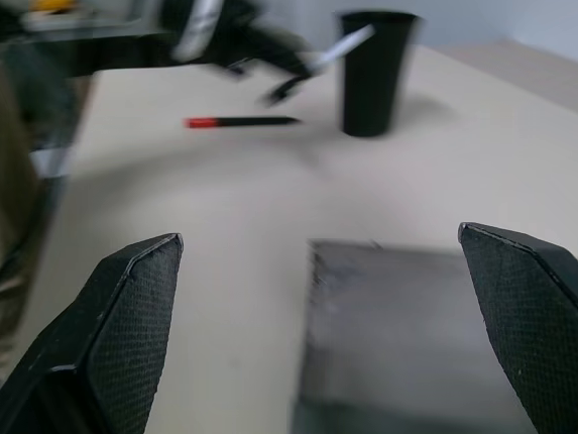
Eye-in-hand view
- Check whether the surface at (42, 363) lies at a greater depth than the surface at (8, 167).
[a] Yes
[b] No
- [b] No
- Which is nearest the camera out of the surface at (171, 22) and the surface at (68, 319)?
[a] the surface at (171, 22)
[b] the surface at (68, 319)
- [b] the surface at (68, 319)
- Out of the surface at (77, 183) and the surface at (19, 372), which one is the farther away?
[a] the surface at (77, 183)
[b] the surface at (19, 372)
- [a] the surface at (77, 183)
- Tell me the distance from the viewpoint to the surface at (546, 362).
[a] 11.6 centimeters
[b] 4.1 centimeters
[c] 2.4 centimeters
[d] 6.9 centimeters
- [d] 6.9 centimeters
